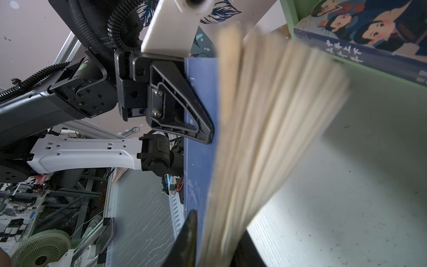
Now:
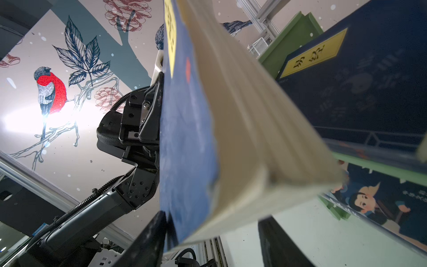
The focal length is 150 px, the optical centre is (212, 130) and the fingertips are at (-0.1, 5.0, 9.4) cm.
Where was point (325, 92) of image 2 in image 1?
out of view
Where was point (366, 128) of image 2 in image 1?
out of view
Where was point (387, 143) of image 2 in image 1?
out of view
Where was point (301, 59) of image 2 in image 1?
out of view
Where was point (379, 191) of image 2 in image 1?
[405, 12]
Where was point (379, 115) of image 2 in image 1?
out of view
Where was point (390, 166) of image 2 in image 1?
out of view
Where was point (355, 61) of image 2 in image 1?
out of view
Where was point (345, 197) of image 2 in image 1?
[351, 32]
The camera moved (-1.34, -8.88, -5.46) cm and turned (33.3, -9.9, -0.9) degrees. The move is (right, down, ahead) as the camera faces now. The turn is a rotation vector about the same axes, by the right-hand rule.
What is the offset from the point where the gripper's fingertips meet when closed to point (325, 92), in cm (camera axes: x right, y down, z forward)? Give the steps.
Match in image 1: out of view, so can't triangulate
Estimated depth ≈ 14.5 cm
Right of the camera ≈ 10.9 cm
Down from the camera ≈ -3.5 cm
Offset = (right, down, depth) − fingertips = (10.9, -3.5, 14.5) − (-0.1, 5.0, 9.4) = (11.0, -8.5, 5.1) cm
Is that point where the fingertips would close? no
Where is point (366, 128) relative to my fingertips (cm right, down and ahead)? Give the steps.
Match in image 1: out of view, so can't triangulate
Estimated depth ≈ 10.1 cm
Right of the camera = (x − centre x) × depth / focal length = (366 − 212) × 10.1 / 150 = 10.4 cm
Down from the camera = (y − centre y) × depth / focal length = (128 − 130) × 10.1 / 150 = -0.1 cm
Offset = (right, down, depth) − fingertips = (10.4, -0.1, 10.1) − (-0.1, 5.0, 9.4) = (10.5, -5.1, 0.7) cm
Is that point where the fingertips would close? no
